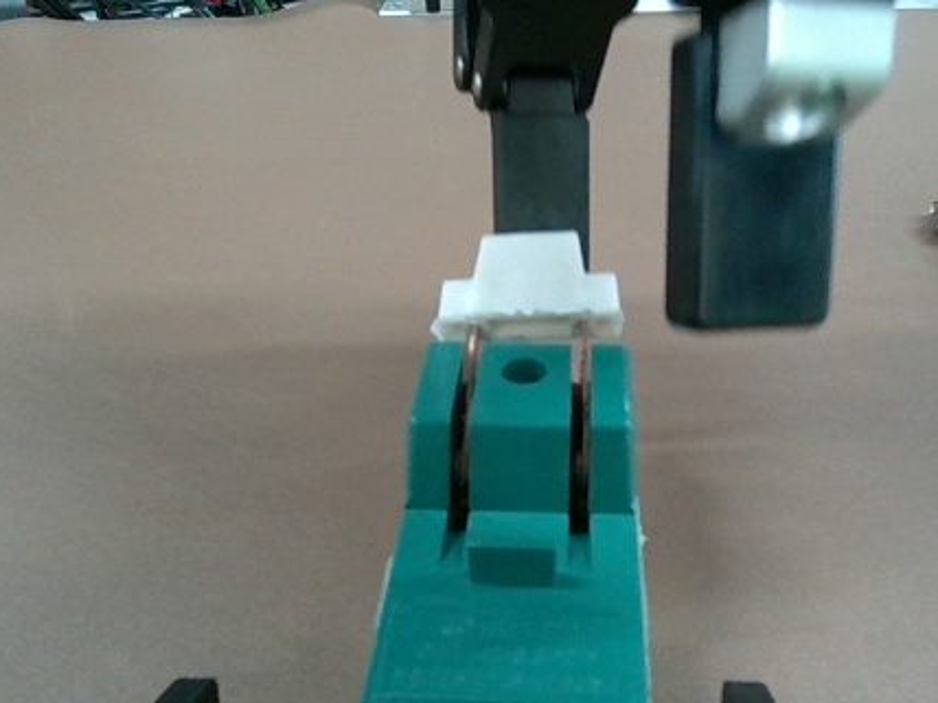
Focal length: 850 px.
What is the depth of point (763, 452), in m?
0.220
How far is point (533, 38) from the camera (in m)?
0.189
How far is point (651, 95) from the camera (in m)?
0.463
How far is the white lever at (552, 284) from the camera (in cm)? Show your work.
Real size ≈ 3.9 cm
Opposite edges: (443, 284), (616, 284)
Apparent size = 616 - 443 = 173 px
Depth = focal length * real size / apparent size = 850 * 3.9 / 173 = 19.2 cm
